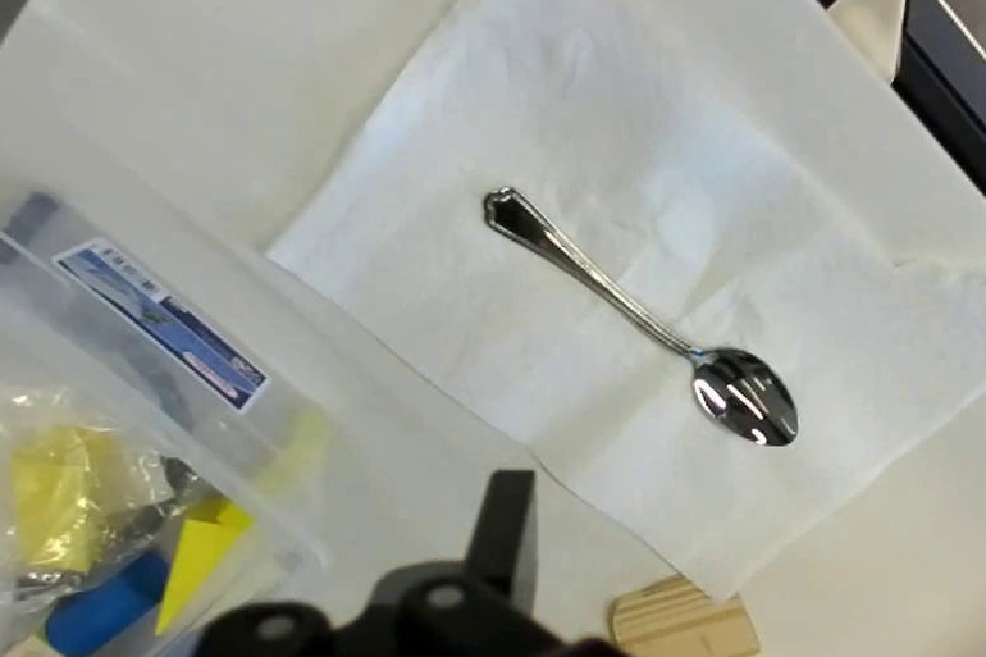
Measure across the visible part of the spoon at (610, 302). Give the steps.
True size ~ 17.4 cm
Edge pixels: (483, 214), (797, 432)
Size in pixels = sqrt((797 - 483)**2 + (432 - 214)**2) = 382 px
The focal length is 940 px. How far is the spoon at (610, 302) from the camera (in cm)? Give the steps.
Depth = focal length * true size / size in pixels = 940 * 17.4 / 382 = 42.8 cm
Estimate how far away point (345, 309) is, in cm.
41.3
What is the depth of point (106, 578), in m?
0.453
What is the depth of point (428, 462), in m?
0.452
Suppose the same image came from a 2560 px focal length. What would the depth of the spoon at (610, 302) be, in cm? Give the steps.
Depth = focal length * true size / size in pixels = 2560 * 17.4 / 382 = 116.6 cm
